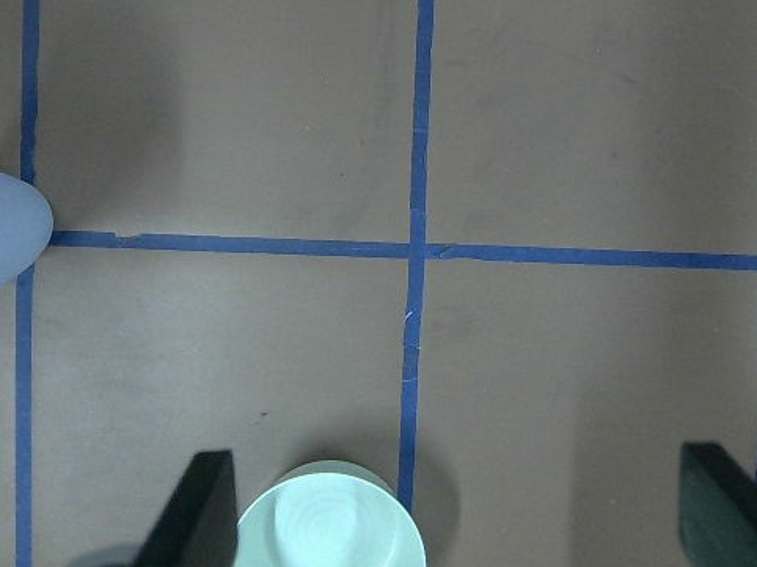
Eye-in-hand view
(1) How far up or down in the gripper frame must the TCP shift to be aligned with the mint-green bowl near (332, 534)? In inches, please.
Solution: The gripper should go 7.5 in down.
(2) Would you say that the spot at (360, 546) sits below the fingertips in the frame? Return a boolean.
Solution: True.
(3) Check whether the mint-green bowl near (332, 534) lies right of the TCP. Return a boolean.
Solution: false
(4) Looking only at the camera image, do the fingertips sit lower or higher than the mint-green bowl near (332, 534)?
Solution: In the camera image, the fingertips appear higher than the mint-green bowl near (332, 534).
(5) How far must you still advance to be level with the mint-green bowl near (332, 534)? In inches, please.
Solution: 11.4 in more.
